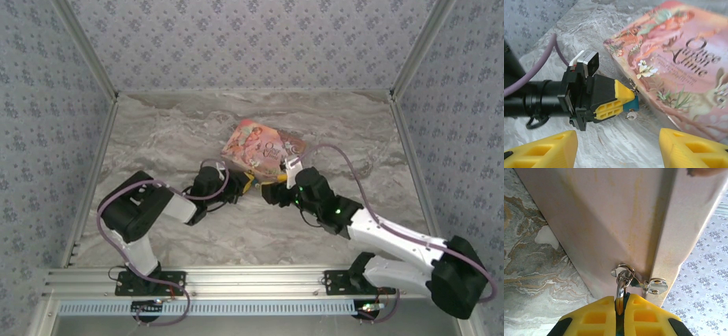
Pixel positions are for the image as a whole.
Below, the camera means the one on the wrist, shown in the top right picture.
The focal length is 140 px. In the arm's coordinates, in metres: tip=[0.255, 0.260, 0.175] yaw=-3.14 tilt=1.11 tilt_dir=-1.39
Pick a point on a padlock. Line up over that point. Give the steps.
Padlock: pixel (634, 103)
Where the gripper would land: (652, 163)
Offset right in the picture: about -0.008 m
Offset up in the picture: about 0.077 m
Picture right, in the arm's axes = (cos(yaw), sin(yaw)) = (cos(-3.14), sin(-3.14)) = (-1.000, -0.002)
Picture up, in the arm's axes = (-sin(yaw), cos(yaw)) = (0.002, -1.000)
Move = offset right * picture right + offset up * picture up = -0.008 * (-1.000, -0.002) + 0.077 * (0.002, -1.000) = (0.008, -0.077) m
Goal = tip + move = (0.255, 0.260) + (0.008, -0.077) = (0.263, 0.183) m
Length of the move = sqrt(0.008^2 + (-0.077)^2) = 0.077 m
Lined up already (within 0.02 m)? 0.077 >= 0.02, so no
